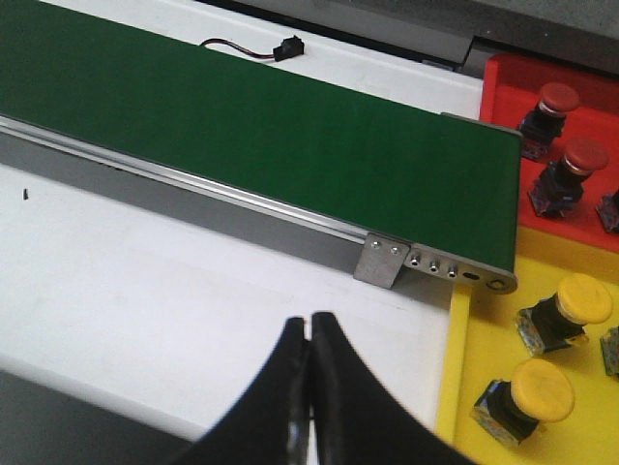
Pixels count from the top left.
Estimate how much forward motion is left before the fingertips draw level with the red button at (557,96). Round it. about 0.37 meters
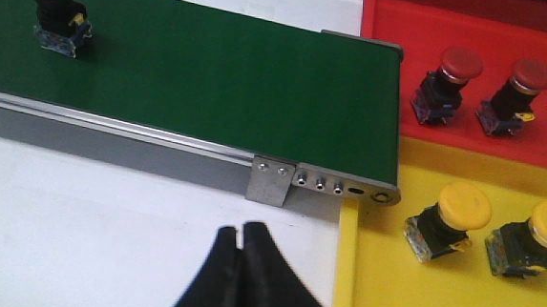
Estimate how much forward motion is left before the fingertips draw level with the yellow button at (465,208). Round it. about 0.20 meters
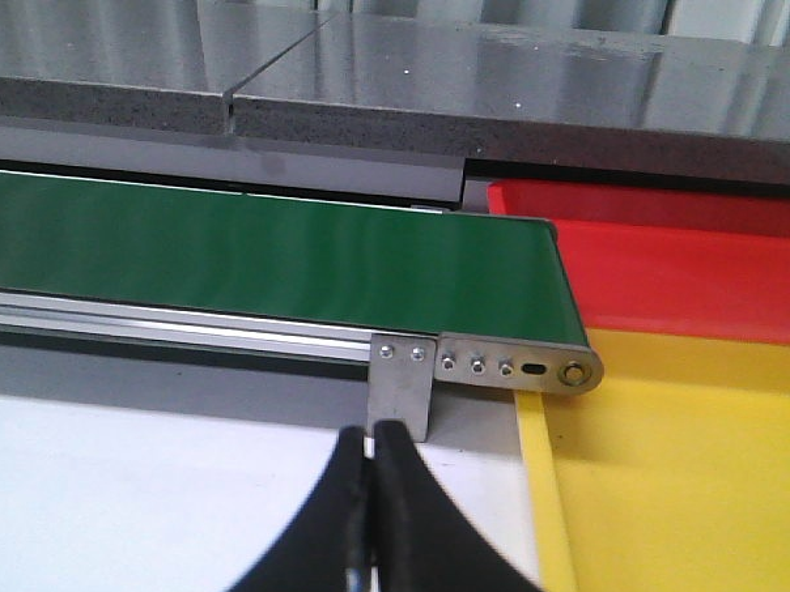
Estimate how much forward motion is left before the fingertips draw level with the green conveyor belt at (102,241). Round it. about 0.28 meters
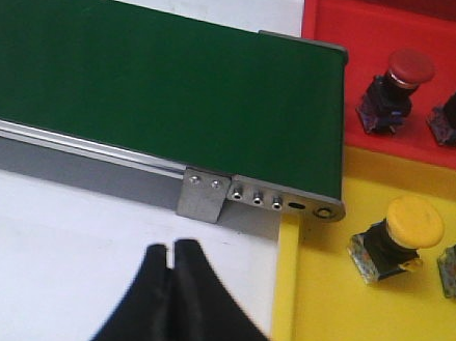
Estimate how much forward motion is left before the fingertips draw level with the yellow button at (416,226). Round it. about 0.20 meters
